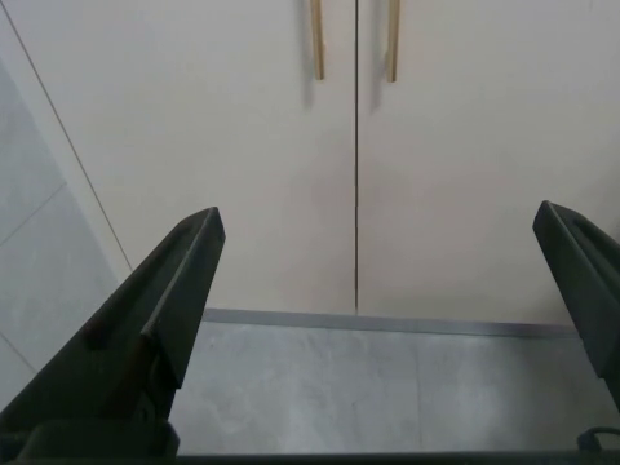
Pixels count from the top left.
> Where along the depth axis is the spot at pixel (29, 71), counting from the camera in cm? Say it as you would aloud.
fifty-six centimetres
> Estimate how far from the lens the spot at pixel (457, 279) is. (in cm) Say it as you would aloud.
seventy-one centimetres
> Report the depth value at the spot at pixel (457, 233). (in cm) Say it as you would aloud.
sixty-four centimetres
> Range to the spot at pixel (435, 187) in cm? Say it as you would aloud.
fifty-nine centimetres
